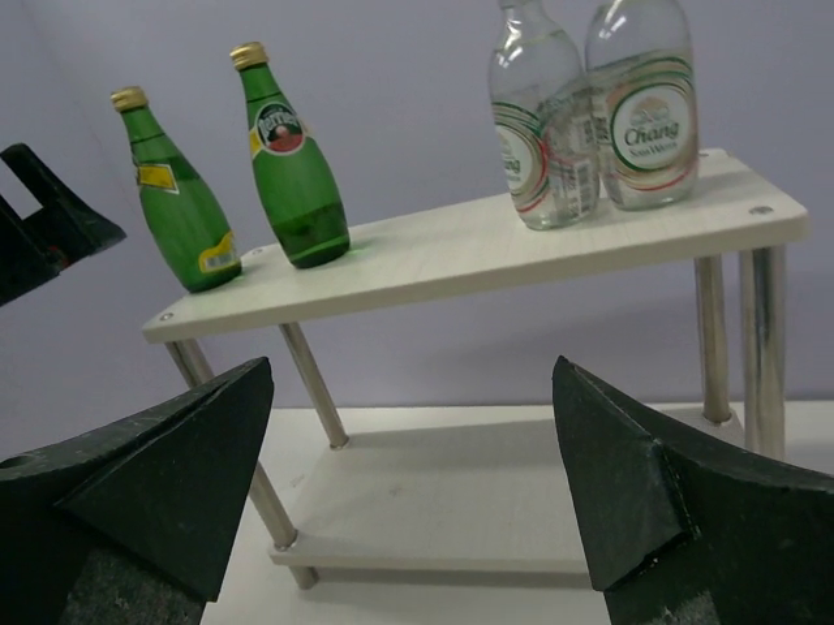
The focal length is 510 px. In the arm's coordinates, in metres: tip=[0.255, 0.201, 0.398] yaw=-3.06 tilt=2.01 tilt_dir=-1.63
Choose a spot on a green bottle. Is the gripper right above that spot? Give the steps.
Green bottle: at (293, 176)
Where the gripper would land: (457, 500)
Offset right in the picture ≈ -0.105 m
Offset up in the picture ≈ 0.310 m
Picture right, in the arm's axes = (cos(yaw), sin(yaw)) = (cos(-3.06), sin(-3.06)) = (-0.997, -0.082)
Picture up, in the arm's axes = (-sin(yaw), cos(yaw)) = (0.082, -0.997)
Move = offset right × picture right + offset up × picture up = -0.105 × (-0.997, -0.082) + 0.310 × (0.082, -0.997) = (0.130, -0.300) m
New position = tip + move = (0.255, 0.201) + (0.130, -0.300) = (0.385, -0.099) m
Length of the move = √(0.130² + (-0.300)²) = 0.327 m
Lined up (within 0.02 m)? 0.327 ≥ 0.02, so no
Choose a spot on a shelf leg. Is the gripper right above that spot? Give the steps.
Shelf leg: at (762, 266)
Where the gripper would land: (457, 500)
Offset right in the picture ≈ 0.192 m
Offset up in the picture ≈ 0.169 m
Picture right, in the arm's axes = (cos(yaw), sin(yaw)) = (cos(-3.06), sin(-3.06)) = (-0.997, -0.082)
Picture up, in the arm's axes = (-sin(yaw), cos(yaw)) = (0.082, -0.997)
Move = offset right × picture right + offset up × picture up = 0.192 × (-0.997, -0.082) + 0.169 × (0.082, -0.997) = (-0.178, -0.184) m
New position = tip + move = (0.255, 0.201) + (-0.178, -0.184) = (0.077, 0.017) m
Length of the move = √((-0.178)² + (-0.184)²) = 0.256 m
Lined up (within 0.02 m)? 0.256 ≥ 0.02, so no
